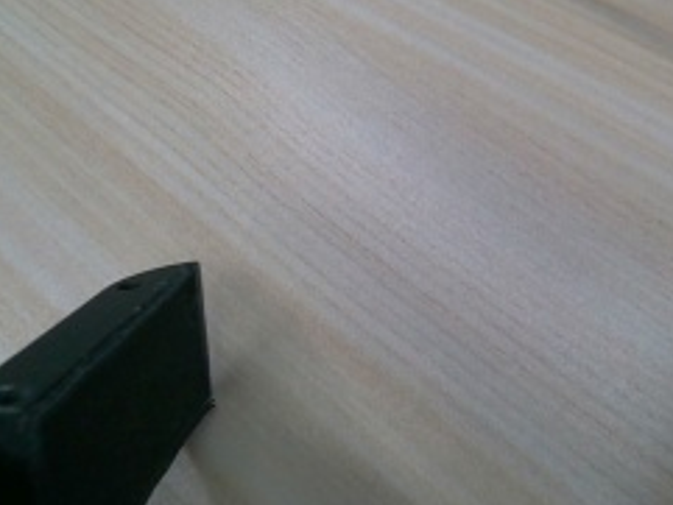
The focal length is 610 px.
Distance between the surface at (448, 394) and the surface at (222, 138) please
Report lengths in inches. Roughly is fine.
3 in.
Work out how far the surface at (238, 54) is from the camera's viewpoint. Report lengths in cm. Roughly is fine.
13 cm.
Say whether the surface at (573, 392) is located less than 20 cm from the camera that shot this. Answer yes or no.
Yes.
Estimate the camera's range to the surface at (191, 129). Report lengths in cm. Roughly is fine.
13 cm.
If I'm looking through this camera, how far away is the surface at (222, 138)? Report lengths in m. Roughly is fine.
0.12 m.
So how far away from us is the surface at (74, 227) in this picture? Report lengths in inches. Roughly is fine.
5 in.
